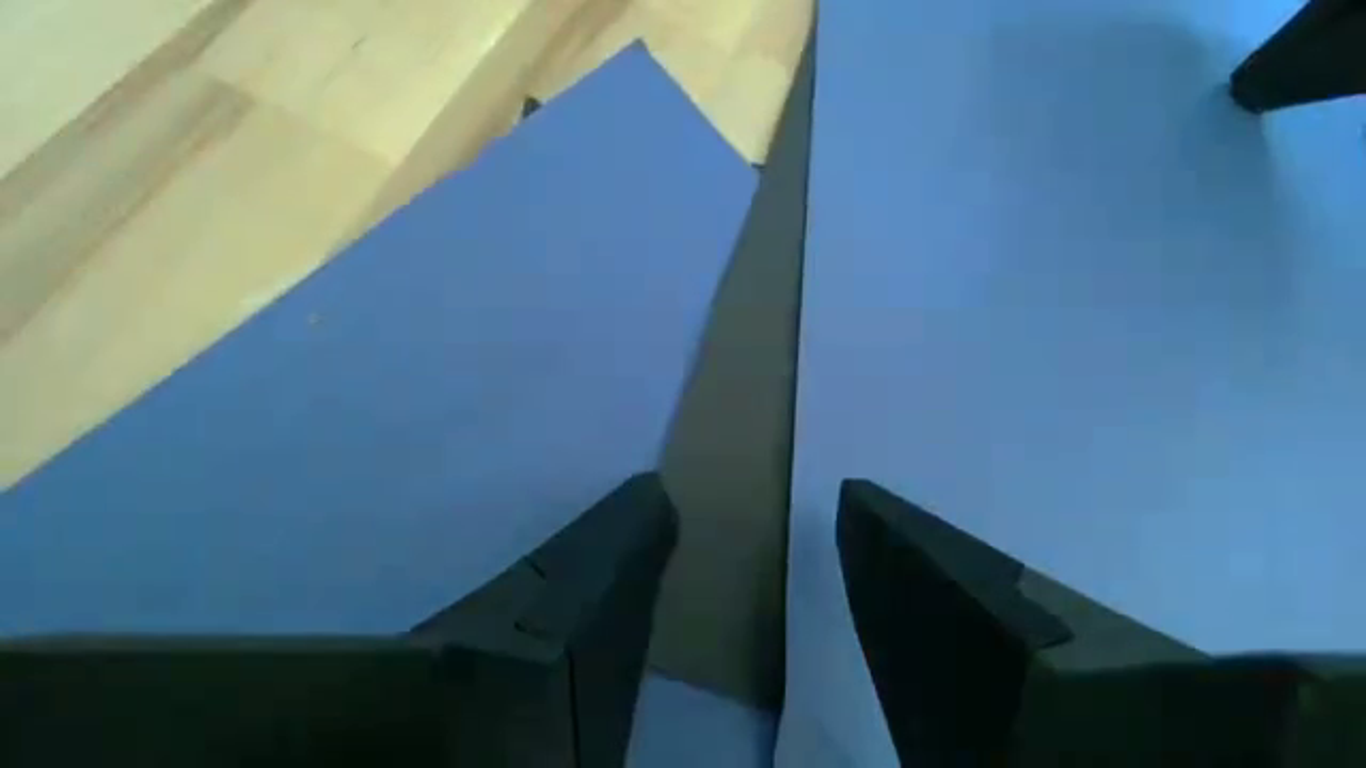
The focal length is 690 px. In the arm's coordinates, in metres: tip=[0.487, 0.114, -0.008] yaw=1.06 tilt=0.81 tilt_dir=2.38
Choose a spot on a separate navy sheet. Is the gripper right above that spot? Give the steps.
Separate navy sheet: pixel (423, 408)
Where the gripper would land: (752, 510)
Error right in the image ≈ -0.050 m
Error up in the image ≈ 0.010 m
Image right, in the arm's axes = (cos(yaw), sin(yaw)) = (cos(1.06), sin(1.06)) = (0.489, 0.872)
Image up, in the arm's axes = (-sin(yaw), cos(yaw)) = (-0.872, 0.489)
Move = error right × image right + error up × image up = -0.050 × (0.489, 0.872) + 0.010 × (-0.872, 0.489) = (-0.033, -0.039) m
Target = tip + move = (0.487, 0.114) + (-0.033, -0.039) = (0.454, 0.075) m
Length of the move = √((-0.033)² + (-0.039)²) = 0.051 m
Lined up (within 0.02 m)? 0.051 ≥ 0.02, so no
